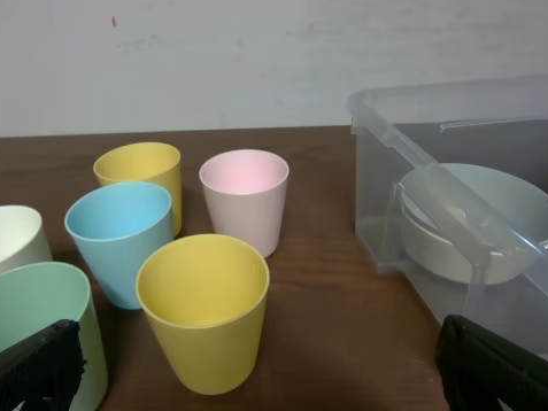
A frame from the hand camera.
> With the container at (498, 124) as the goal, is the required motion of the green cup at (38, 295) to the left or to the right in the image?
right
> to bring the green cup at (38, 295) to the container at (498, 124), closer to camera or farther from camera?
farther
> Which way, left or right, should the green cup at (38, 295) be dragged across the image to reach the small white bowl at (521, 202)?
right
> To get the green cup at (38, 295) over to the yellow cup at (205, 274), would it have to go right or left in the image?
right
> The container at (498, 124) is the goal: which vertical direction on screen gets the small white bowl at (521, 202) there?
up
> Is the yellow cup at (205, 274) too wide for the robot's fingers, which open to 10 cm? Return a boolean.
false
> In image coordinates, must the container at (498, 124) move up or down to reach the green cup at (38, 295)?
down
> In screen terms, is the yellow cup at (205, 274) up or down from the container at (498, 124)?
down
